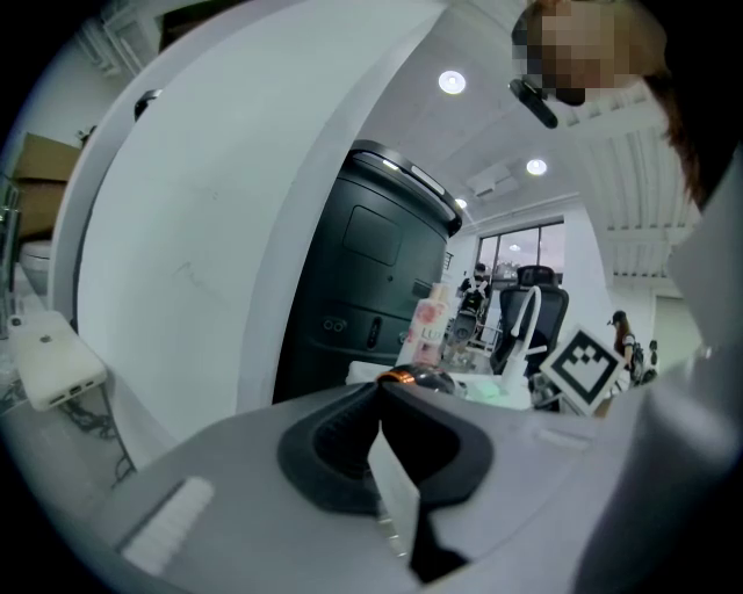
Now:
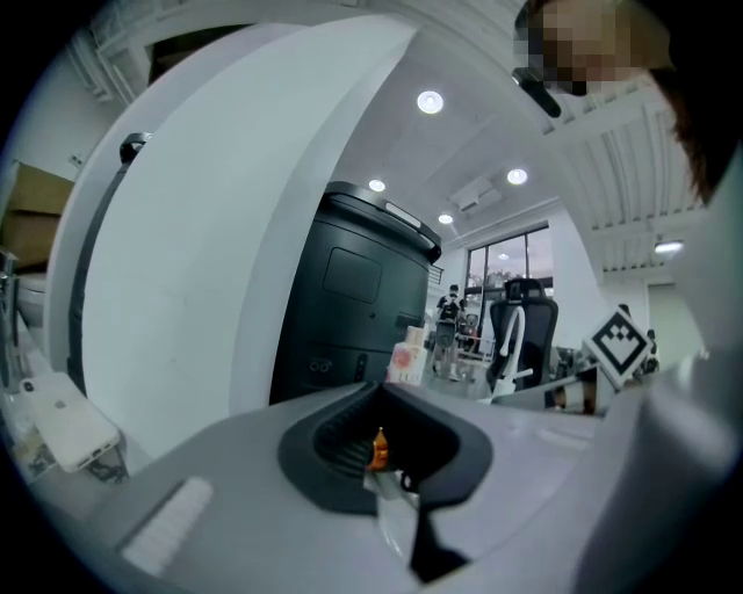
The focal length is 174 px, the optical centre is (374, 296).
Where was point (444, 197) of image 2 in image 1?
[459, 181]
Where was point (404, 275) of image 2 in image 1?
[424, 242]
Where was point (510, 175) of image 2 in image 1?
[529, 165]
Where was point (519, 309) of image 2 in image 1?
[535, 288]
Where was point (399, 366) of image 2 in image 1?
[424, 320]
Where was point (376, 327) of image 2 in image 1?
[393, 291]
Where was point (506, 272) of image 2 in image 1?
[516, 264]
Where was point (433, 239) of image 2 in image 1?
[455, 209]
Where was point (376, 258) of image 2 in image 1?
[397, 221]
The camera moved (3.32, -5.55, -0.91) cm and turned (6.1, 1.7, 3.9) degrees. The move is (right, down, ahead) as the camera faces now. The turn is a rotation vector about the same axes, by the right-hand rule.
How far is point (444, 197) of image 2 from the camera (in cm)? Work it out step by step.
Same point in image 1: (459, 181)
Lens distortion: too large to triangulate
Depth by eye ≈ 515.4 cm
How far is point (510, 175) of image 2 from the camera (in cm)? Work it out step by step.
Same point in image 1: (529, 165)
Lens distortion: too large to triangulate
Depth by eye ≈ 351.4 cm
